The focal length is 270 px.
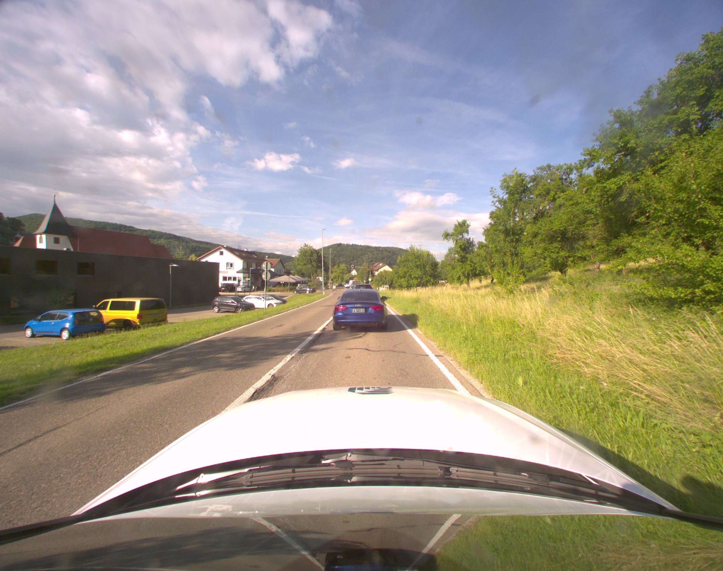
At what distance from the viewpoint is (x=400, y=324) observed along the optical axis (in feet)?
33.0

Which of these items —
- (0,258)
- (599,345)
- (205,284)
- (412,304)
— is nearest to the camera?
(599,345)

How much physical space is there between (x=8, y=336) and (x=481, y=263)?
36.2m

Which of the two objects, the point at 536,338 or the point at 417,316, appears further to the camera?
the point at 417,316

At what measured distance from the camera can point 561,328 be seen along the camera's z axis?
5.56 metres

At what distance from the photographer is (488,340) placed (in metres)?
6.09

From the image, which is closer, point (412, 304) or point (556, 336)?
point (556, 336)

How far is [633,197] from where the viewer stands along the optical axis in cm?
630

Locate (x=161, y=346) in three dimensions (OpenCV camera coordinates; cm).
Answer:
(-507, 154, 668)

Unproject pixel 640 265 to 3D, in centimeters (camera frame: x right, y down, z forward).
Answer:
(659, -45, 651)

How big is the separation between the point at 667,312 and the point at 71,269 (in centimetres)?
3670

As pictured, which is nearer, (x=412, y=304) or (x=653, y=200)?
(x=653, y=200)

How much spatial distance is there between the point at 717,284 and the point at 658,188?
244 centimetres

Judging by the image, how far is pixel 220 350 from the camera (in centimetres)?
637

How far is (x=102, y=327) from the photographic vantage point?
1499cm

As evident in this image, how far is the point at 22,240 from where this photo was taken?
6877cm

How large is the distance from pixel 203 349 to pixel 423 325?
6371 millimetres

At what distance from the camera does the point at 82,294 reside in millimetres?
24262

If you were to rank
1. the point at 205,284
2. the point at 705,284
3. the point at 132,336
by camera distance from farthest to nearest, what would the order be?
the point at 205,284
the point at 132,336
the point at 705,284

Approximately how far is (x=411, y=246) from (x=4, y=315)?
124ft

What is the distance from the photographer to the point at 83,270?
85.4 ft

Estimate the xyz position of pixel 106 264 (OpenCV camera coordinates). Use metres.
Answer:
(-24.91, -1.81, 25.92)

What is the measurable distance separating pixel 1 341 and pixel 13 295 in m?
10.8
